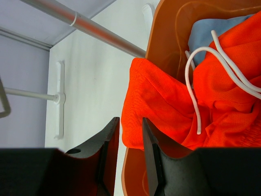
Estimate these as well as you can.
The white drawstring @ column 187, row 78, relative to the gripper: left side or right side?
Right.
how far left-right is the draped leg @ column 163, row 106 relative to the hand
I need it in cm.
5.4cm right.
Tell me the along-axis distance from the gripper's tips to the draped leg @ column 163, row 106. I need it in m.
0.081m.
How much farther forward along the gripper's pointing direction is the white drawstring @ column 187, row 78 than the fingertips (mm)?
115mm.
